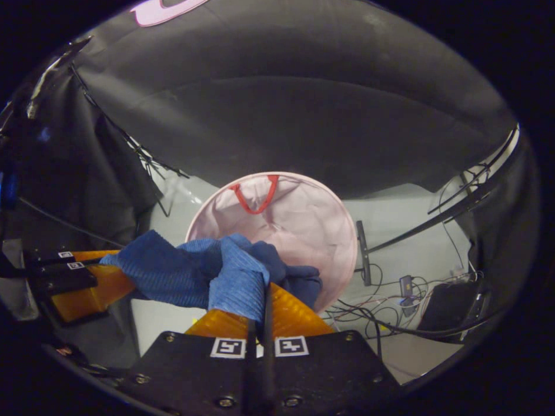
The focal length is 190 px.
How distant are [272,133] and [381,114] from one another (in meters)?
0.316

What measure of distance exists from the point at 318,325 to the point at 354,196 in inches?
32.43

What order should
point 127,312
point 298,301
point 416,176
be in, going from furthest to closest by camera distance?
point 127,312, point 416,176, point 298,301

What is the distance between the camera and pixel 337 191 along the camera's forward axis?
795 millimetres

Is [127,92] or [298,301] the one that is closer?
[298,301]

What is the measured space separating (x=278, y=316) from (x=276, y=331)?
1.6cm

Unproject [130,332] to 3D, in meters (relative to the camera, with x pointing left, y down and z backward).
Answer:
(0.964, 0.965, -0.682)

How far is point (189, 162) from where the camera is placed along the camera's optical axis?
0.713 metres

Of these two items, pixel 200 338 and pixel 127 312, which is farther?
pixel 127 312

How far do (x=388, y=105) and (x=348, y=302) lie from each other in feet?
2.547

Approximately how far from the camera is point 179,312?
725mm

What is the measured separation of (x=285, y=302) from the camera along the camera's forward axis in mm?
109

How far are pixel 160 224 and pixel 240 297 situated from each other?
3.381ft

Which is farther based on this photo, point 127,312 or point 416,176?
point 127,312

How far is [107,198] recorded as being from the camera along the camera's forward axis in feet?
1.995

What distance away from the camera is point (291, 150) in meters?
0.572

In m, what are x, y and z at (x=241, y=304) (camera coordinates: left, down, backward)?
(0.021, 0.067, -0.100)

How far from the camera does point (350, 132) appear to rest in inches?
17.69

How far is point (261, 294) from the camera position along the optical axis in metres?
0.114

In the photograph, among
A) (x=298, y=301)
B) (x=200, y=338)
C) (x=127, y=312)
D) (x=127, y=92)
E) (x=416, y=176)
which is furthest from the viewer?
(x=127, y=312)

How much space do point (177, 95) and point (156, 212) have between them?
824 millimetres

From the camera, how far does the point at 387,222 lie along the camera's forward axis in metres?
0.821

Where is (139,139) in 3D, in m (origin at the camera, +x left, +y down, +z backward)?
(0.557, -0.330, -0.571)
